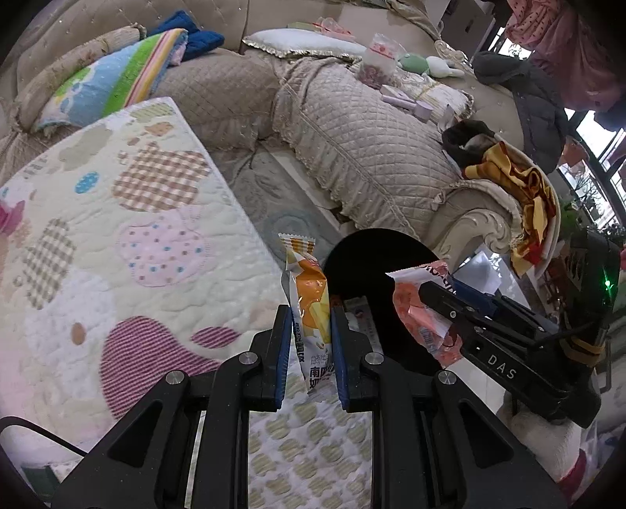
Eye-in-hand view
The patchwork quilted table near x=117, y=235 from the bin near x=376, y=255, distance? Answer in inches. Around 13.0 in.
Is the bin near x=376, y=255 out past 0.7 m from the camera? no
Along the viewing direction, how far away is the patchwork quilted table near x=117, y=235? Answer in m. Depth: 0.191 m.
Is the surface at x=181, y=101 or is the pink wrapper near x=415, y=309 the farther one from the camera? The surface at x=181, y=101, I'd say.
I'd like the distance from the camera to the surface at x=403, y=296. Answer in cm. Roughly 18.6 cm from the viewpoint.
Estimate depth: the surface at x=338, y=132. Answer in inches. Roughly 30.0 in from the viewpoint.
